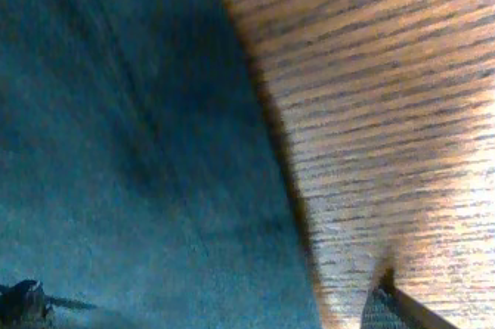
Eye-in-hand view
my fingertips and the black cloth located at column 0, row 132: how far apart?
around 5.8 cm
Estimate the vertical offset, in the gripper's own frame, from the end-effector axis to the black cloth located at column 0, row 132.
up: 2.7 cm
